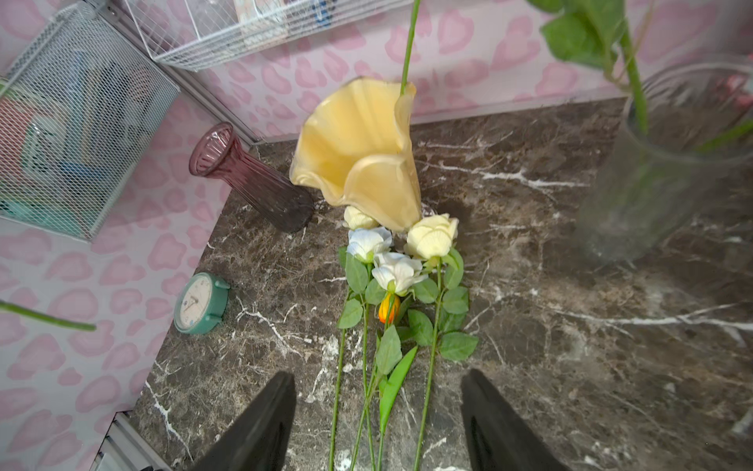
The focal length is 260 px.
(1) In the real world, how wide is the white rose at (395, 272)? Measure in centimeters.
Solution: 7.0 centimeters
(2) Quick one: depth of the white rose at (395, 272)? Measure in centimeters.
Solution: 37.3 centimeters
